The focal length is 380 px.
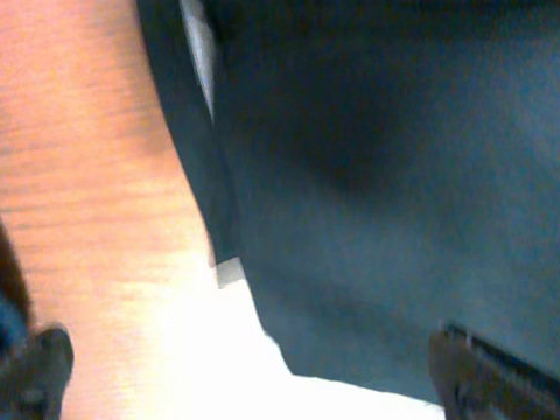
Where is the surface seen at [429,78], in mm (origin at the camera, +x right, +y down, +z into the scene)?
(69, -61, 181)

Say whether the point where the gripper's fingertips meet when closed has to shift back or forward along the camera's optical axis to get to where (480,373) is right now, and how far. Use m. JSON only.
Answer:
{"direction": "back", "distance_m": 0.017}

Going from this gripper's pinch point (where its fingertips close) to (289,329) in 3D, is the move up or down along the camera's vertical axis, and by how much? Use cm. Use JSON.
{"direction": "down", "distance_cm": 2.9}

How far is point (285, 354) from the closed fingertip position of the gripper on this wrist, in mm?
117

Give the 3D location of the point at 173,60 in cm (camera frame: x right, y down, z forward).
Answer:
(-5.1, -7.1, 17.6)

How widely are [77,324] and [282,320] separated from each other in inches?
4.39

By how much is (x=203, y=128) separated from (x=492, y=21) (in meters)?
0.141

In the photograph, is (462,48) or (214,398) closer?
(462,48)

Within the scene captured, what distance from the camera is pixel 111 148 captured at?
18.3cm

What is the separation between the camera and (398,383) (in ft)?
0.680

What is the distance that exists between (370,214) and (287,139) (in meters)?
0.055

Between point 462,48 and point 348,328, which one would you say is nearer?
point 462,48

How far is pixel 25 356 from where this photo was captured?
0.237ft

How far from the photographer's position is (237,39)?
6.94 inches

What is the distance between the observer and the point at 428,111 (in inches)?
7.21

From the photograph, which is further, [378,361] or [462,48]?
[378,361]

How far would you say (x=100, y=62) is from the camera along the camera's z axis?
0.176m

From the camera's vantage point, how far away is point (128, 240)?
191mm

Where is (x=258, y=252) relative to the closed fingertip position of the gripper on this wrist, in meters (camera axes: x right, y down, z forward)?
(-0.003, -0.012, 0.099)

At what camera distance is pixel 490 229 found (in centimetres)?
19.4

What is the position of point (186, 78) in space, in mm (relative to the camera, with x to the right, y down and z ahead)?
(-45, -63, 177)

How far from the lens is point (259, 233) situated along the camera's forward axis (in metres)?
0.192

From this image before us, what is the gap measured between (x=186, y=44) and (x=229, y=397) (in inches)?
7.26

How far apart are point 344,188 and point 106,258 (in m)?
0.127

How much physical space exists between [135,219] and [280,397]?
12.4 cm
